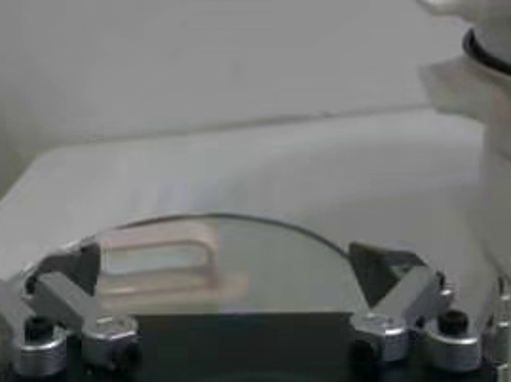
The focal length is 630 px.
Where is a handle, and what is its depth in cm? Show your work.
Location: (464, 94)
Endpoints: (447, 113), (480, 72)
Apparent size = √((480 − 447)² + (113 − 72)²) = 53 px
True size ≈ 3.0 cm
Distance = focal length × true size ÷ apparent size = 630 × 3.0 ÷ 53 = 35.7 cm
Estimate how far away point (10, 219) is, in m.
0.600
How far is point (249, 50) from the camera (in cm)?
72.9
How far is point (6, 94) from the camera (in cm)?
77.8
